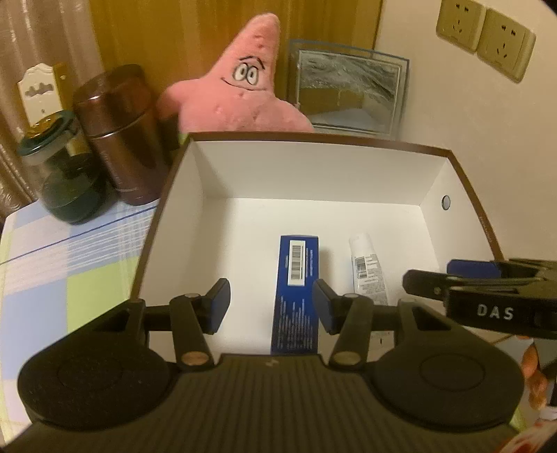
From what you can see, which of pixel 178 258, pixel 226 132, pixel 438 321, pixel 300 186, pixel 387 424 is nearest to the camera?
pixel 387 424

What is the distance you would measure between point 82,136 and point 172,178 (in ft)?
0.626

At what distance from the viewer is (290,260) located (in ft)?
0.800

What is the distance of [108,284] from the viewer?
0.943ft

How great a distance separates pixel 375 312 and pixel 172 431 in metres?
0.081

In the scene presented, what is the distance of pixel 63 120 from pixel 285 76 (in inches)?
14.19

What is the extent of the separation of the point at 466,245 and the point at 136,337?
0.330 metres

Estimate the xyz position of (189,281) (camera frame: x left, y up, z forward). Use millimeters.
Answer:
(92, -67, 276)

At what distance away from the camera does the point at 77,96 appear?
0.234 meters

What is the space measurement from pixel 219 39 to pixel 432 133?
39.6 centimetres

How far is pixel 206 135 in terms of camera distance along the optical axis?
0.931ft

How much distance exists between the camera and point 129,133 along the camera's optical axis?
0.284 meters

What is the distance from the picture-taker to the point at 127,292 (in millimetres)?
284

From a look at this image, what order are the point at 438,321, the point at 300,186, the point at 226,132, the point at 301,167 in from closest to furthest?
the point at 438,321, the point at 226,132, the point at 301,167, the point at 300,186

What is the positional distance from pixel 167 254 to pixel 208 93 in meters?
0.217

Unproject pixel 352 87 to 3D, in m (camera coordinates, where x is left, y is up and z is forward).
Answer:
(-0.140, 0.232, 0.395)

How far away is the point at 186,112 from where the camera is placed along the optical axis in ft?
1.058

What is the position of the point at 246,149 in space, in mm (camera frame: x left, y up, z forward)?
(30, 85, 299)

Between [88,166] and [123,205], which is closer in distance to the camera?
[88,166]

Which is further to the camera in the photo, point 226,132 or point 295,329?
point 226,132

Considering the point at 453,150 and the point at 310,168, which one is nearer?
the point at 310,168

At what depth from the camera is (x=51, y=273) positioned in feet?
0.931

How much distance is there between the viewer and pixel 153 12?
0.794 feet
